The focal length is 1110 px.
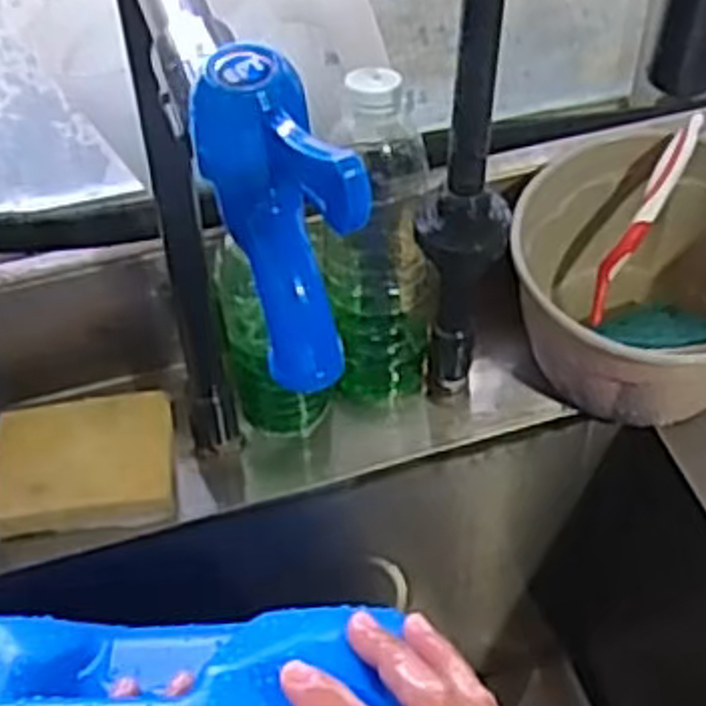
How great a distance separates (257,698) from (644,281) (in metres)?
0.446

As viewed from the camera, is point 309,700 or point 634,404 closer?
point 309,700

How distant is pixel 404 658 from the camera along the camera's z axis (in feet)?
1.423

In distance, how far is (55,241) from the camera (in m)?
0.654

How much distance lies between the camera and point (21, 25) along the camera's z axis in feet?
2.231

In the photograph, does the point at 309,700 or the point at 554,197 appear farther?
the point at 554,197

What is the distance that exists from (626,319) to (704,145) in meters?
0.120

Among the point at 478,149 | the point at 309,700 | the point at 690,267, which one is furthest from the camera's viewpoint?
the point at 690,267

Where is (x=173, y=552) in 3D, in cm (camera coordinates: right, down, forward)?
(-14.3, 15.9, 90.2)

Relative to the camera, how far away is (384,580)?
1005 millimetres

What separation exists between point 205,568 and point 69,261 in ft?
1.167

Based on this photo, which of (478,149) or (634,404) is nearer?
(478,149)

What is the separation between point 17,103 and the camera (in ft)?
2.367

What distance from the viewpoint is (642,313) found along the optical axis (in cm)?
70.1

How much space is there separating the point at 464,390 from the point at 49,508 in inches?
10.53

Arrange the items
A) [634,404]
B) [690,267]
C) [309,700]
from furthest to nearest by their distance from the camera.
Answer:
1. [690,267]
2. [634,404]
3. [309,700]

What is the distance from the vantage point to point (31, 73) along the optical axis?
70.4 cm

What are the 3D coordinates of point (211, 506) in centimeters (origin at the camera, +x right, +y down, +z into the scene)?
(-9.0, 9.7, 71.8)

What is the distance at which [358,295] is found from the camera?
692 millimetres

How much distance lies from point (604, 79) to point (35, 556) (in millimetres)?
530

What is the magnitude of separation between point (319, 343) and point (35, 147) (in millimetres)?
510

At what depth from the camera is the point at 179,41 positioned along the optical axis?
13.52 inches

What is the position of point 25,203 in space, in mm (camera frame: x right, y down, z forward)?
(-225, -103, 775)
